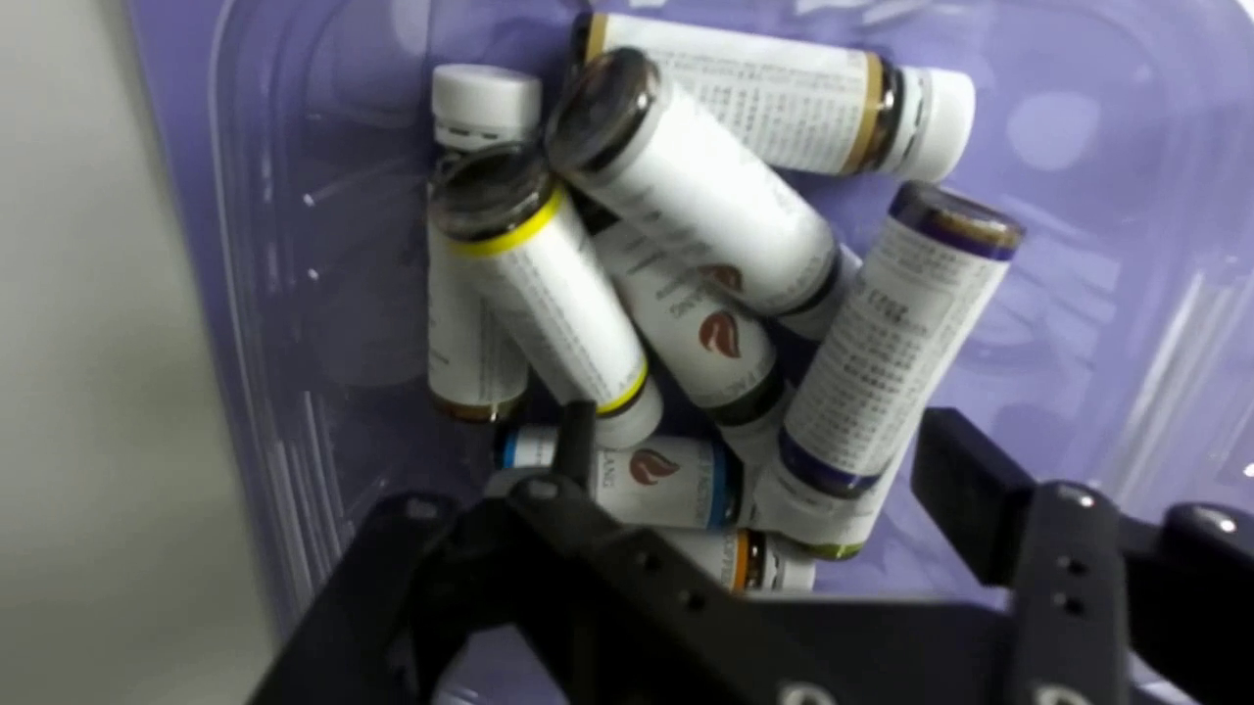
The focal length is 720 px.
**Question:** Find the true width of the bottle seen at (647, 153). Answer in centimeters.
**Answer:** Approximately 2.2cm.

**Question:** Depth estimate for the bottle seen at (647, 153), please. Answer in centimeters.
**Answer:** Approximately 11.5cm.

